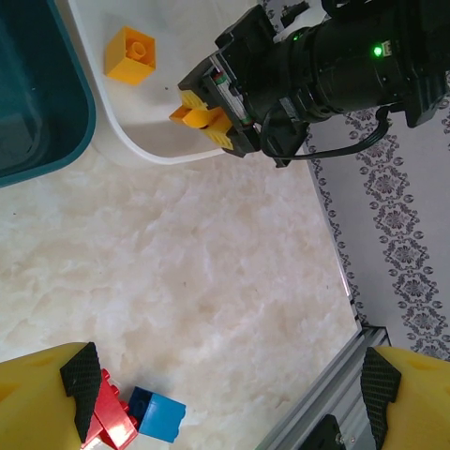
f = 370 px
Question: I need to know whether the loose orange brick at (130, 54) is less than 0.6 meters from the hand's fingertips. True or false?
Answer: true

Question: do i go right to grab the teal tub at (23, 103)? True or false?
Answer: false

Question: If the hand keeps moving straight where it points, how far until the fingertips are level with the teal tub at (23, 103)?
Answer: 240 millimeters

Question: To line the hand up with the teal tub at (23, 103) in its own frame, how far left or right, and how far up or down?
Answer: left 168 millimeters, then up 33 millimeters

